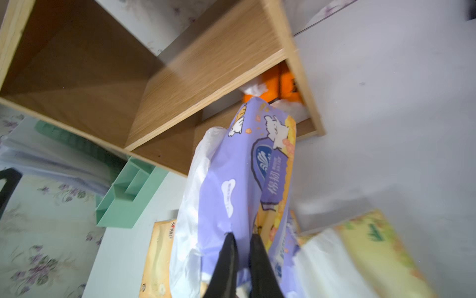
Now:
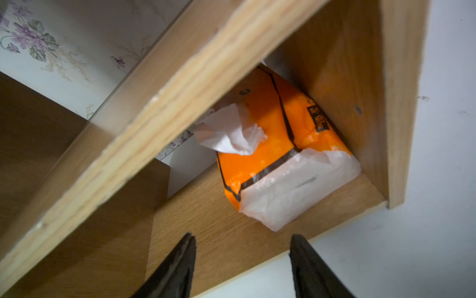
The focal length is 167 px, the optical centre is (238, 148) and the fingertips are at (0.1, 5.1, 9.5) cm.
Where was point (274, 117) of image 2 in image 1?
[272, 84]
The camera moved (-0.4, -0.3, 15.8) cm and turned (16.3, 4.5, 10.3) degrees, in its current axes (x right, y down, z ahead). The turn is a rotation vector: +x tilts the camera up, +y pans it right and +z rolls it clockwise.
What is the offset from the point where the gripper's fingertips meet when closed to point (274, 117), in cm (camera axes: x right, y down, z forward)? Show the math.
Same point in image 1: (272, 84)
Lens distortion: small, but non-square pixels can throw off triangulation
Depth ≈ 12.2 cm
Right of the camera ≈ 2.6 cm
Down from the camera ≈ -2.1 cm
From the fingertips = (right, down, depth) - fingertips = (2.6, -2.1, 12.2) - (0.1, 5.1, 9.5) = (2.5, -7.2, 2.7) cm
If I closed now, would that point be between the fingertips? no
